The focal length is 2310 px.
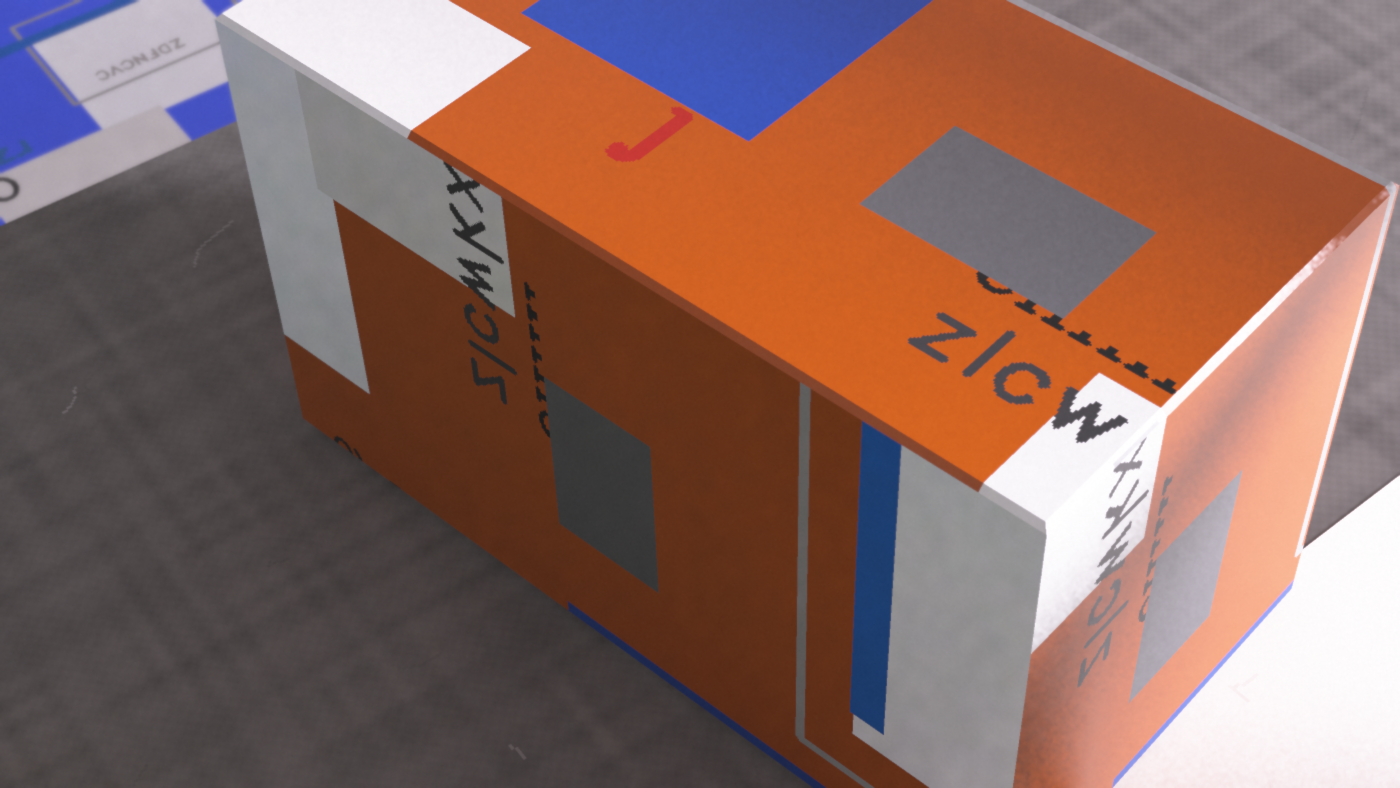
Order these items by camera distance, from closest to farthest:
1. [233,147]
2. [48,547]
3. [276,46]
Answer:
[276,46]
[48,547]
[233,147]

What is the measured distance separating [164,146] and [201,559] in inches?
42.10

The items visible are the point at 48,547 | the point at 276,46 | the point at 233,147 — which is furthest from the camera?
the point at 233,147

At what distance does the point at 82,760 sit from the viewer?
30.8 centimetres

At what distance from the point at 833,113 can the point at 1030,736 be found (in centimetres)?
7.7

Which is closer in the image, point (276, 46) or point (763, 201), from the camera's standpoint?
point (763, 201)

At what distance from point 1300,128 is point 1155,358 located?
15.7 centimetres

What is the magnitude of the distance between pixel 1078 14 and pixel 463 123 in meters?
0.169

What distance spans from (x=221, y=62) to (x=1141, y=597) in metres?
1.215

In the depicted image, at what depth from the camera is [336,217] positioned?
30.0 centimetres

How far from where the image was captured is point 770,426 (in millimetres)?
256

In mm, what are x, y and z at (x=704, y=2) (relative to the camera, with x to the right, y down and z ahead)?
(1, -49, 291)

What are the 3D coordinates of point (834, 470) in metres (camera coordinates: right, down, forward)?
(0.015, 0.008, 0.252)

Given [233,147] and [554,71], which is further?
[233,147]

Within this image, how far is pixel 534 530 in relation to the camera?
314mm

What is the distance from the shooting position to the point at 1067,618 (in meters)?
0.250

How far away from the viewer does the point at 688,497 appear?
278 mm

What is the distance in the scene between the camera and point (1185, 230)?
0.260 metres

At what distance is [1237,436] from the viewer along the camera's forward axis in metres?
0.265

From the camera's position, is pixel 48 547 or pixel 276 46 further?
pixel 48 547

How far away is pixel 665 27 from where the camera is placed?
0.943ft

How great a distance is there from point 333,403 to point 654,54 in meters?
0.083

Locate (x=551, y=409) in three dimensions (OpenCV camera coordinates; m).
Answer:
(-0.019, 0.002, 0.290)
